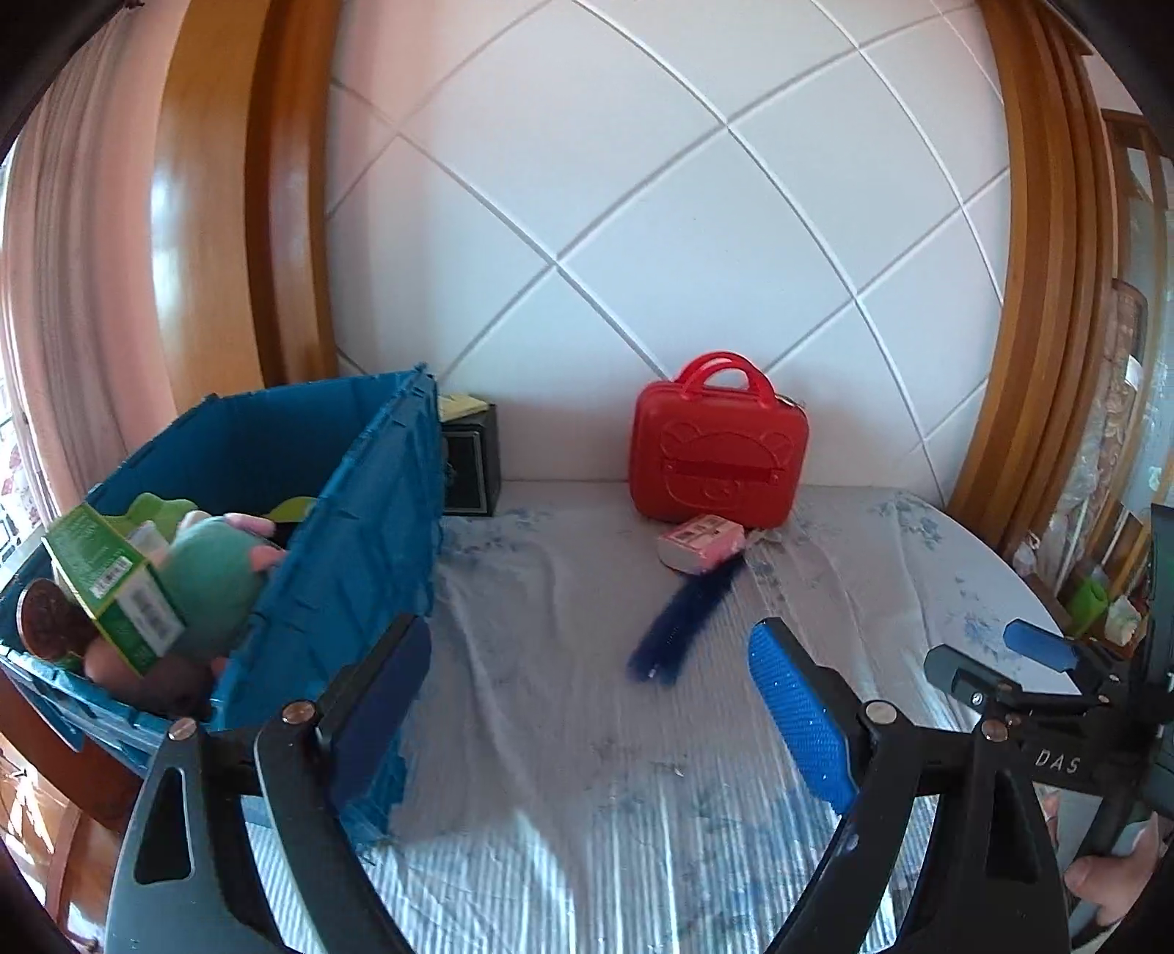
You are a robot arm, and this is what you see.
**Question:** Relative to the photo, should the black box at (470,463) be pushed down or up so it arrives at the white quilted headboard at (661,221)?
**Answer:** Up.

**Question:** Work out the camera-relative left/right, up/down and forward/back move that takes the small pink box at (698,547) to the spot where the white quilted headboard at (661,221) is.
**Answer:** Left: 3.3 centimeters; up: 55.1 centimeters; forward: 3.1 centimeters.

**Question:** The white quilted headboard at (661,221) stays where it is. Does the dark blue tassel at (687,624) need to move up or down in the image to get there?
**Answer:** Up.

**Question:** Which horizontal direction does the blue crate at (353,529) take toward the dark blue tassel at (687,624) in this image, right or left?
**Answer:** Right.

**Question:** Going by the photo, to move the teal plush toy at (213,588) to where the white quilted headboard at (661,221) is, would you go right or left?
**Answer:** Right.

